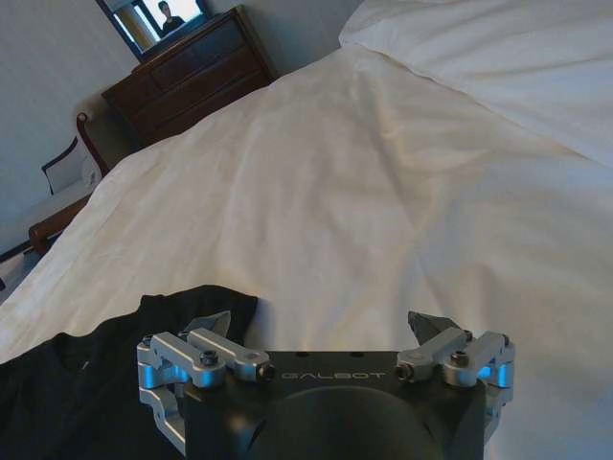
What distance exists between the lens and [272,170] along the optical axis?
63.5 cm

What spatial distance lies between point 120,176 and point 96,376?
3.165ft

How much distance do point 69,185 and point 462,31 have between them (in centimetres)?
377.4

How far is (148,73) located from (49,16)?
1.007 metres

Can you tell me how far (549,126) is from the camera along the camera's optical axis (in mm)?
360

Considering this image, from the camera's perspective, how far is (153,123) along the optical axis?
2832mm

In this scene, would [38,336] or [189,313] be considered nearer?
[189,313]

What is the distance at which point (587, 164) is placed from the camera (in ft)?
1.068

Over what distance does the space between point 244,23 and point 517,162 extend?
8.752 feet

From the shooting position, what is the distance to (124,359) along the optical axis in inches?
17.09

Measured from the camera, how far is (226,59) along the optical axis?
8.589 ft

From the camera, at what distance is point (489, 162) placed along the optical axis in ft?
1.257

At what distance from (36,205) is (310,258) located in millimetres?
3833

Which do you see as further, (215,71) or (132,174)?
(215,71)

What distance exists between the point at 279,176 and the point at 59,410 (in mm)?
418

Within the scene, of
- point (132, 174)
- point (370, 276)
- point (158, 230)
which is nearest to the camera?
point (370, 276)

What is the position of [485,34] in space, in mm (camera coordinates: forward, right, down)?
(471, 231, -252)

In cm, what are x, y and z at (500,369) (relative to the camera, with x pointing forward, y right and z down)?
(15.0, 7.9, 5.5)

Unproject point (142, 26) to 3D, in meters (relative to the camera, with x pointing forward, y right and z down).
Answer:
(2.873, -1.239, -1.599)

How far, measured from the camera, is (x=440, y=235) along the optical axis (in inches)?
13.63

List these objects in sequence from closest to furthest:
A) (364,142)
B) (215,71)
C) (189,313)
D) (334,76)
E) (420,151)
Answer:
(189,313), (420,151), (364,142), (334,76), (215,71)

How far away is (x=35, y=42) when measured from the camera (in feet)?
9.598
